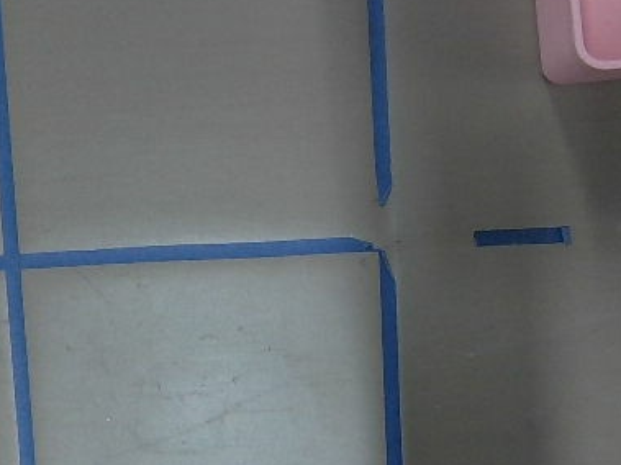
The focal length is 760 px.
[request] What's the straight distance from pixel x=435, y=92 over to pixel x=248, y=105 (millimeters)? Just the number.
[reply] 118
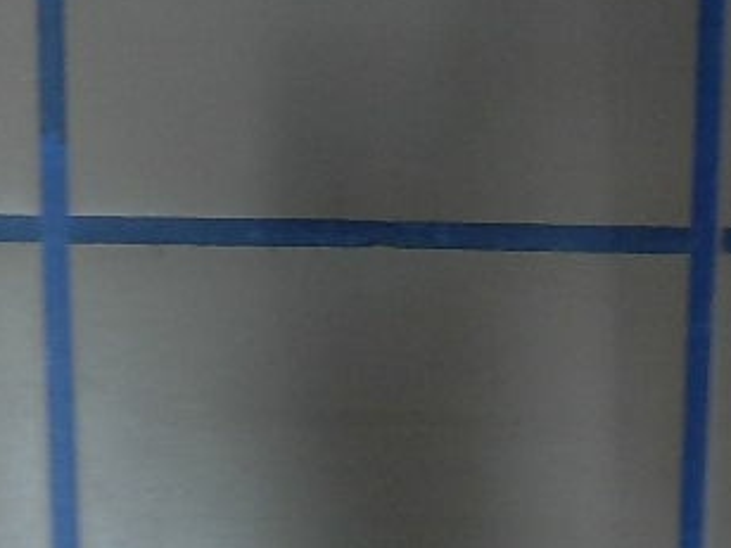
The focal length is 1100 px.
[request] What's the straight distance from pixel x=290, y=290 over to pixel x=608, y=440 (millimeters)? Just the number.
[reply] 135
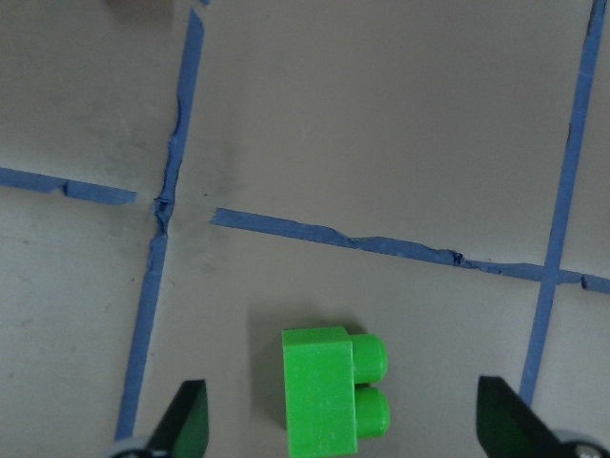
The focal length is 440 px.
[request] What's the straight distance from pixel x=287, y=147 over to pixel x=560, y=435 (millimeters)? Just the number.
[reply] 252
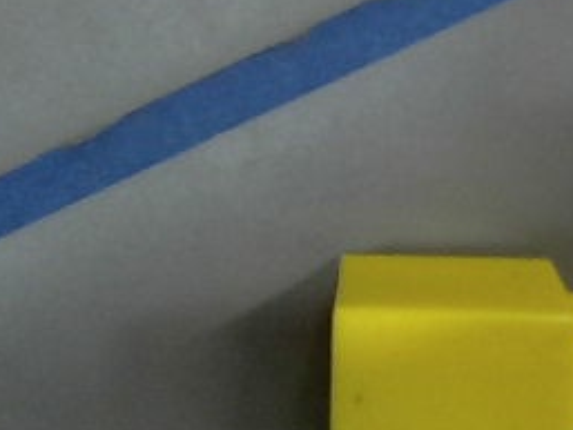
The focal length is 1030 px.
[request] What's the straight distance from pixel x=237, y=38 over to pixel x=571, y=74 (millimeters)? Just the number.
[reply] 59
